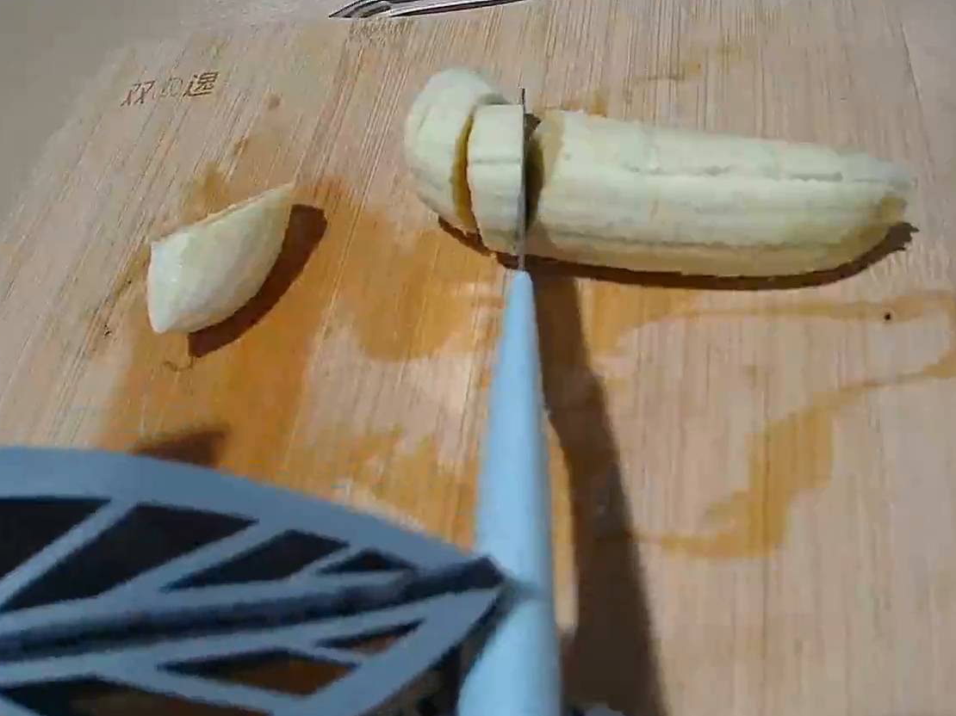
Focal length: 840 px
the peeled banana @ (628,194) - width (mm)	29
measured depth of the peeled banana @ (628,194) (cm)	16.3
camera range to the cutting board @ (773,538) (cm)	14.7
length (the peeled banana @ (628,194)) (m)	0.100
